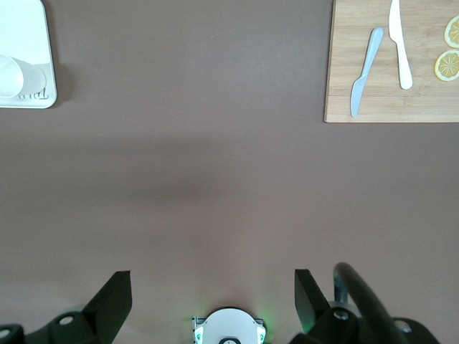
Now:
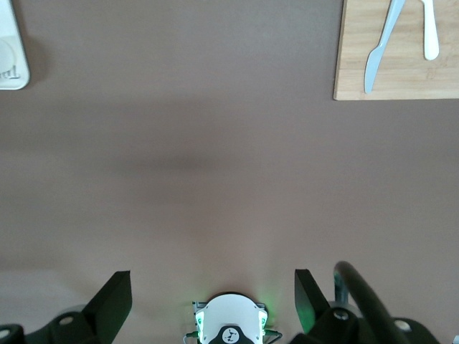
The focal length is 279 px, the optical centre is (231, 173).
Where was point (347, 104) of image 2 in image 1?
[336, 126]
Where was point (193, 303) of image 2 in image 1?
[193, 319]
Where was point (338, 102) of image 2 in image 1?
[328, 124]
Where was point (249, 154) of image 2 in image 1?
[249, 170]
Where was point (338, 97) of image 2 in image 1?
[328, 120]
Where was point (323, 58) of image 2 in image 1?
[314, 86]
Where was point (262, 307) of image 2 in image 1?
[261, 324]
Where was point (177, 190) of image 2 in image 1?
[182, 203]
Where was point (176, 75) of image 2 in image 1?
[186, 98]
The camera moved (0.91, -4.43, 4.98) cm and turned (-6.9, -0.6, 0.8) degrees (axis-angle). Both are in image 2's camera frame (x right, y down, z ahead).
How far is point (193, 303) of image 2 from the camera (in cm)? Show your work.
In image 1: (193, 319)
Lens distortion: small
Without the rotation = (193, 319) rotated by (6.9, 0.6, -0.8) degrees = (200, 279)
Shift in y = 279 - 303 = -24 px
Pixels from centre = 279 - 173 = 106 px
Depth = (focal length × move down - pixels from centre × move ahead) / shift = (279 × (-4.43) - 106 × 4.98) / (-24) = (-1235.97 - 527.88) / (-24) = -1763.85 / (-24) = 73.5 cm
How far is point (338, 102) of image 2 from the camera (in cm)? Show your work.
In image 1: (328, 124)
Lens distortion: small
Without the rotation = (328, 124) rotated by (6.9, 0.6, -0.8) degrees = (333, 87)
Shift in y = 87 - 102 = -15 px
Pixels from centre = 87 - 173 = -86 px
Depth = (focal length × move down - pixels from centre × move ahead) / shift = (279 × (-4.43) - (-86) × 4.98) / (-15) = (-1235.97 - (-428.28)) / (-15) = -807.69 / (-15) = 53.8 cm
